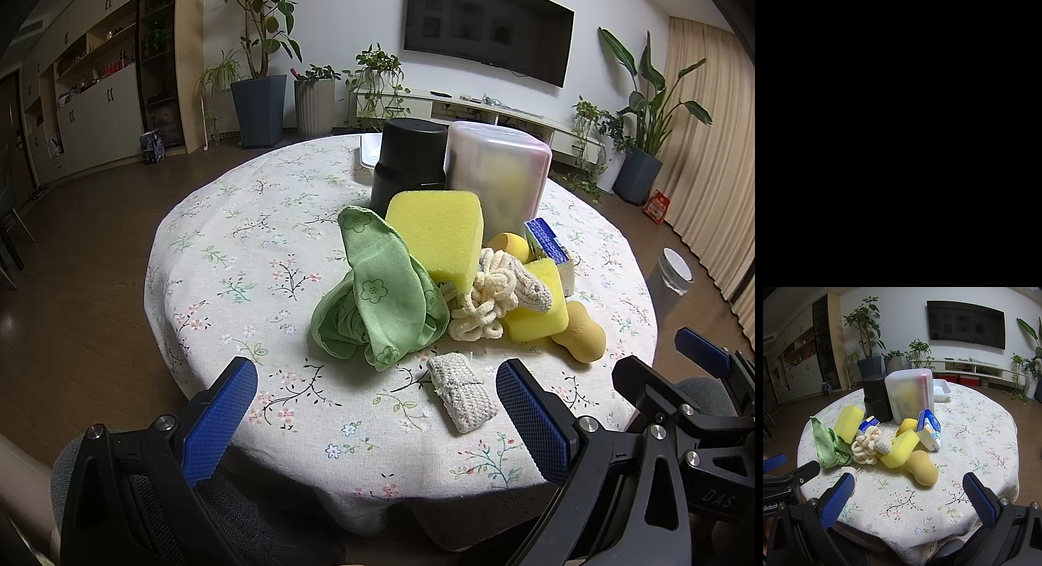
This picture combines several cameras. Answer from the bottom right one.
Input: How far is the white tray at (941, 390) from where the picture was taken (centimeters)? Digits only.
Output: 49.9
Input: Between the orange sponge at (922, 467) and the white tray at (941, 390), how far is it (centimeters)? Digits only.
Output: 41.0
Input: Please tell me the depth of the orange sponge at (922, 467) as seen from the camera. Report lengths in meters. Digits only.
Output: 0.181
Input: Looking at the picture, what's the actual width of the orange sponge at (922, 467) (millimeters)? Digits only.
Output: 32
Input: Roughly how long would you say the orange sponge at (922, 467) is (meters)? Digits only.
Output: 0.056
